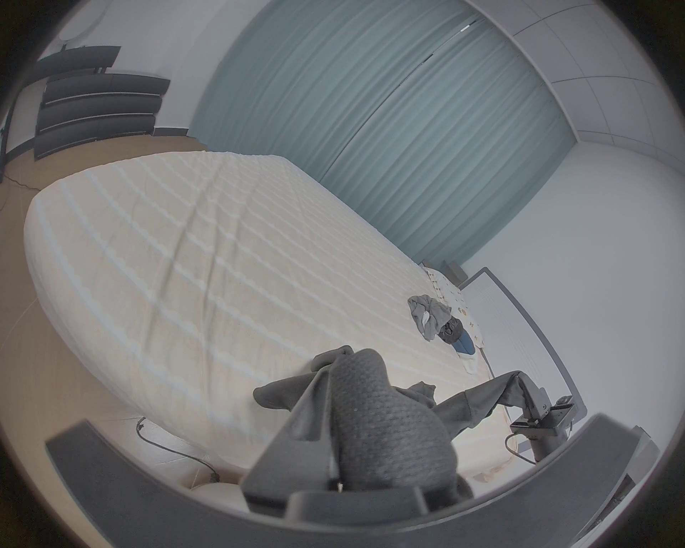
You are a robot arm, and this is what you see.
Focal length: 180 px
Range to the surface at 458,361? approximately 0.754 m
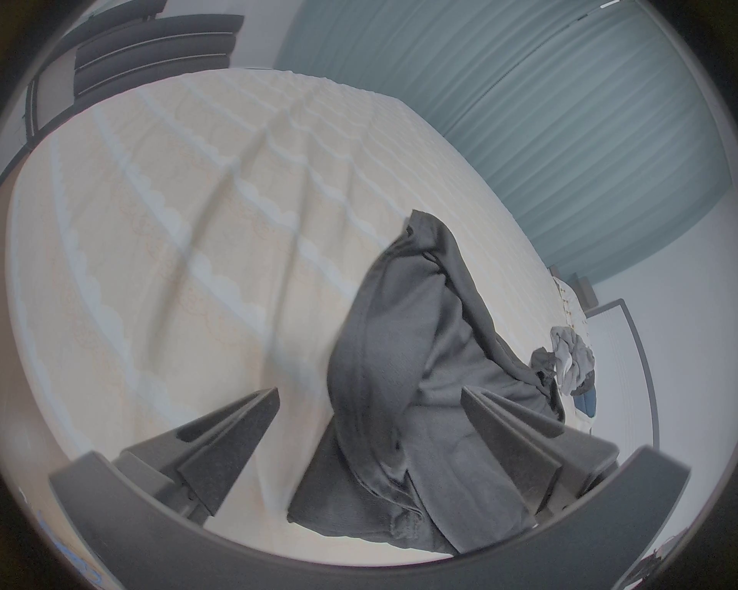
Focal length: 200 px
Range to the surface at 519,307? approximately 0.388 m
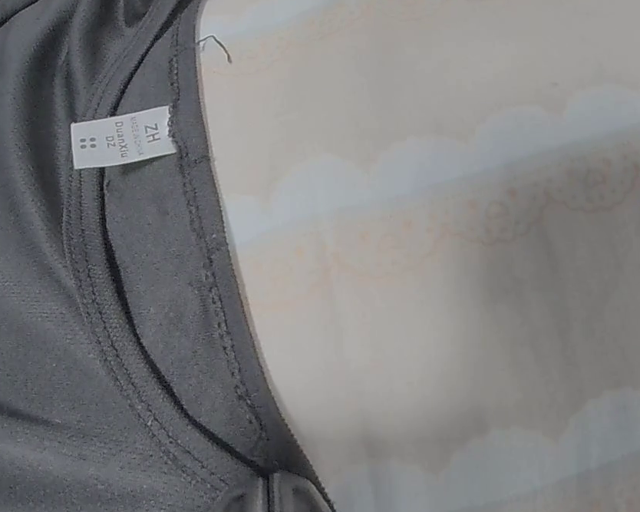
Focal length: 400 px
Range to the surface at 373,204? approximately 0.102 m
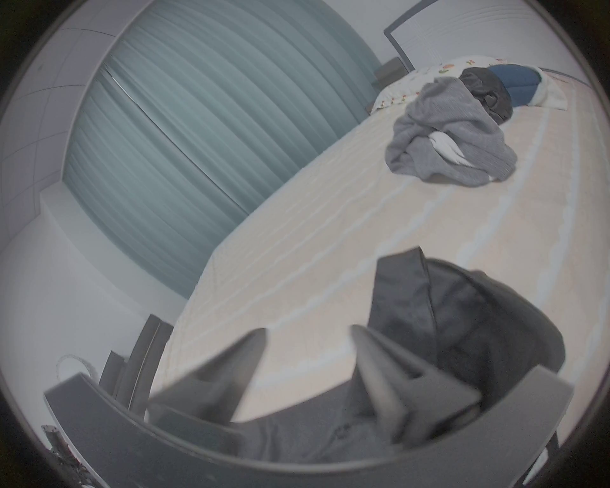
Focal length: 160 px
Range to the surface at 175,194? approximately 1.233 m
